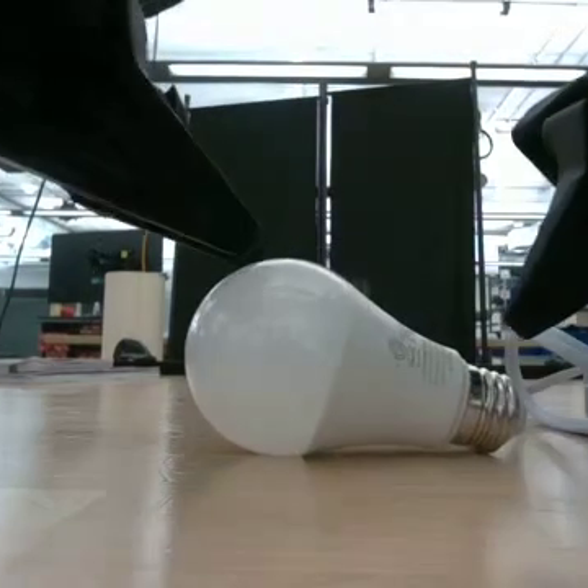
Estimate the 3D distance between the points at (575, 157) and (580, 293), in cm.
4.5
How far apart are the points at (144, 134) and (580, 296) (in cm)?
14.0
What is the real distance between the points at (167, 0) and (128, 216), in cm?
9.4
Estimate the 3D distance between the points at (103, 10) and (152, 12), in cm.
9.8
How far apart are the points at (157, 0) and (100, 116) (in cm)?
8.6
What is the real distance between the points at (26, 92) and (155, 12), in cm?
11.1
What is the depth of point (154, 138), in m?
0.150
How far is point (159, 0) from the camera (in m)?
0.206
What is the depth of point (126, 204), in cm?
15.0
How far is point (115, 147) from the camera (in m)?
0.149
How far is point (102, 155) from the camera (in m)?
0.147
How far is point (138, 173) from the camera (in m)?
0.149
